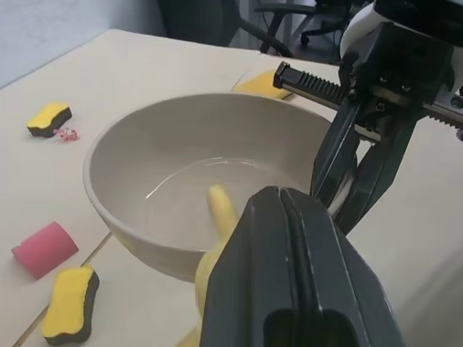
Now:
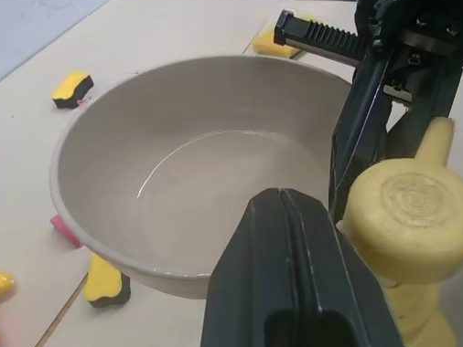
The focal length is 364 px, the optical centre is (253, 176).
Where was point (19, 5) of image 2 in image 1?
[5, 33]
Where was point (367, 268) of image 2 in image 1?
on the gripper
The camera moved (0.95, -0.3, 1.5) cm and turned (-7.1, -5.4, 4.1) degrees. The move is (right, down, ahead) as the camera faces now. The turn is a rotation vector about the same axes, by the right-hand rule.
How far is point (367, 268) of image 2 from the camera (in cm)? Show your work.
Same point in image 1: it moves with the camera, so can't triangulate
Depth ≈ 6.5 cm
